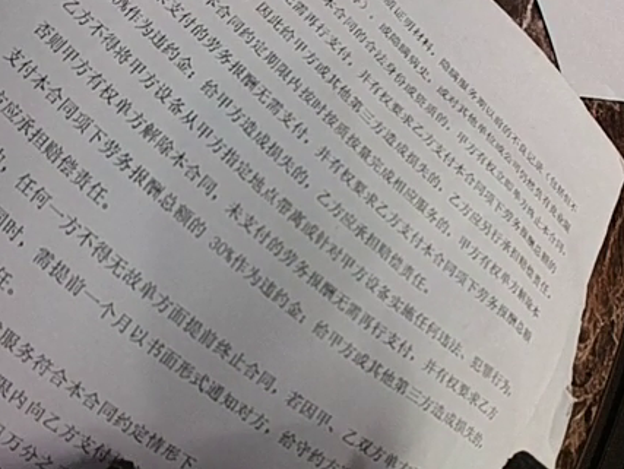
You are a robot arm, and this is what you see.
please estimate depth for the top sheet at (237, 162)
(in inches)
4 inches
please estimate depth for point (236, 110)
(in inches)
4 inches
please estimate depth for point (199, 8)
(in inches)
4 inches
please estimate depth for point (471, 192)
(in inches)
6 inches
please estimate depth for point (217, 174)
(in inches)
4 inches
